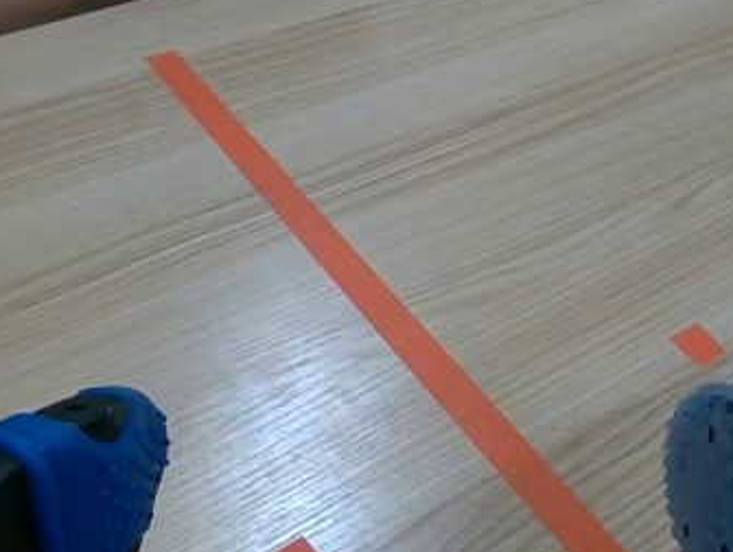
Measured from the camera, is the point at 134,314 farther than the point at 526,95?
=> no
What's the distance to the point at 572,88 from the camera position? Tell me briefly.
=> About 52.4 centimeters from the camera.
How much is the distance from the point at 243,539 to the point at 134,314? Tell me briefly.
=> Roughly 12.4 centimeters.
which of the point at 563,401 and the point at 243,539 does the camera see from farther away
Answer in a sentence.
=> The point at 563,401 is farther.
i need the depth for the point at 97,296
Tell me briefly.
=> Estimated at 39.2 centimeters.
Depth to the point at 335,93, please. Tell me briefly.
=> 50.8 centimeters.
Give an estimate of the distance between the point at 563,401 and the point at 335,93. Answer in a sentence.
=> My estimate is 23.5 centimeters.
